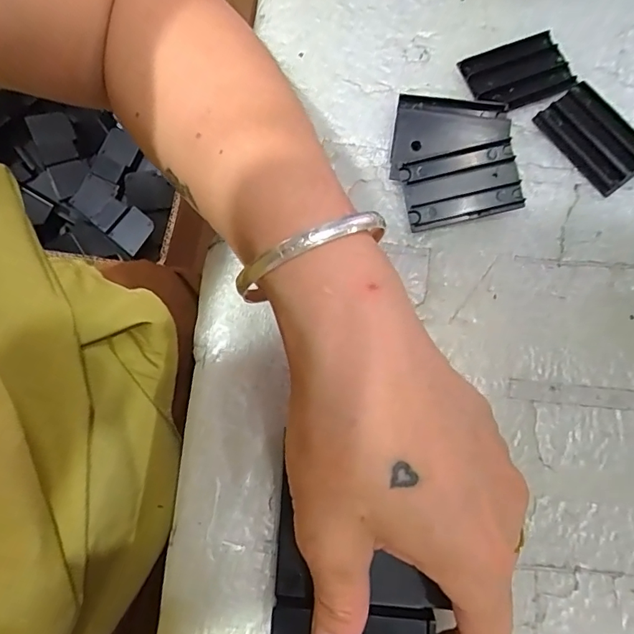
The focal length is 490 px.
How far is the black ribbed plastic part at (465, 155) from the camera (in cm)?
24.2
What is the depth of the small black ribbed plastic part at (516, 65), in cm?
25.5
